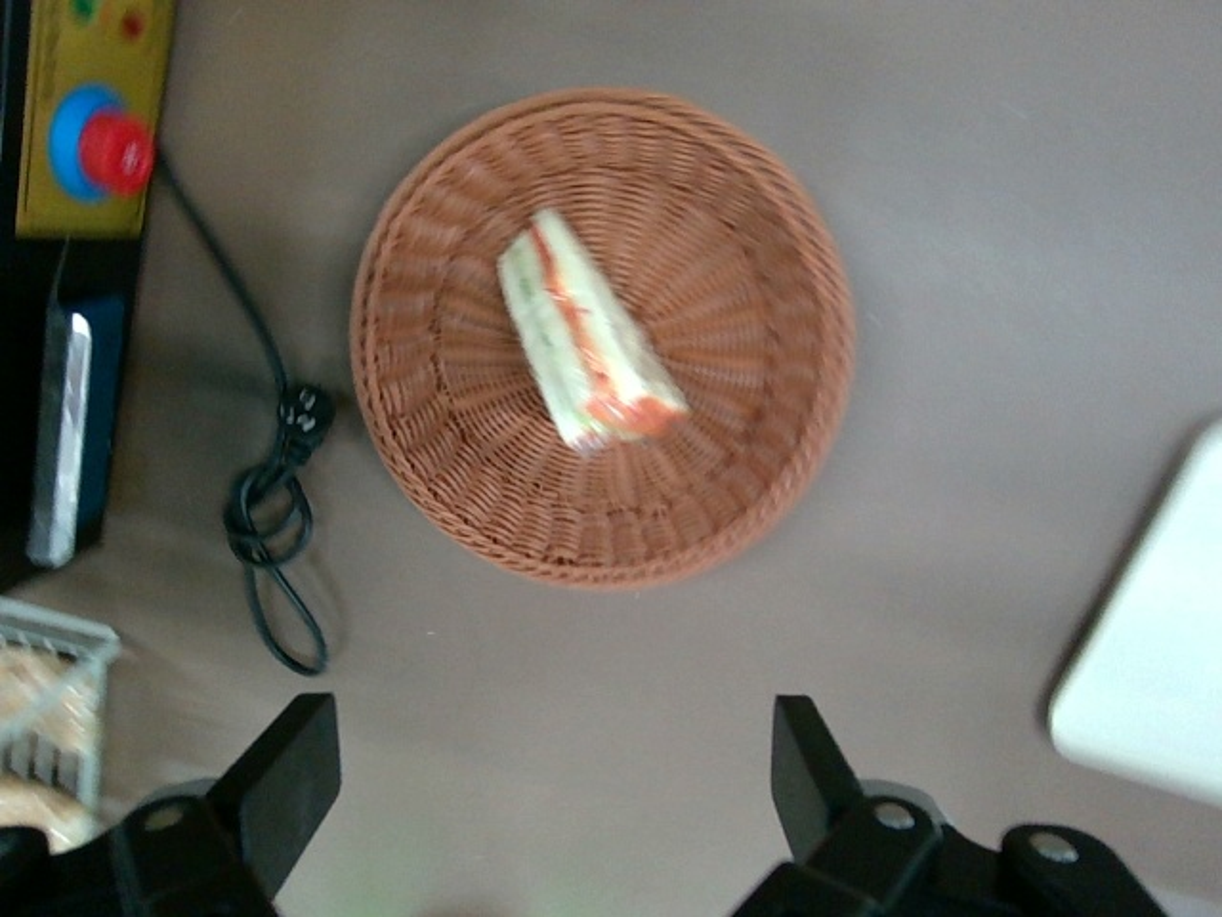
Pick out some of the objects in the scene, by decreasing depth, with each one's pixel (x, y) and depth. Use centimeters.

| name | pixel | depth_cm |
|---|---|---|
| wrapped bread | [65, 822] | 59.5 |
| white plastic basket | [84, 650] | 54.7 |
| wrapped bread | [31, 677] | 53.8 |
| black power cable | [268, 522] | 52.8 |
| round wicker basket | [734, 276] | 45.3 |
| yellow emergency stop box | [121, 48] | 39.3 |
| wrapped sandwich | [598, 375] | 36.9 |

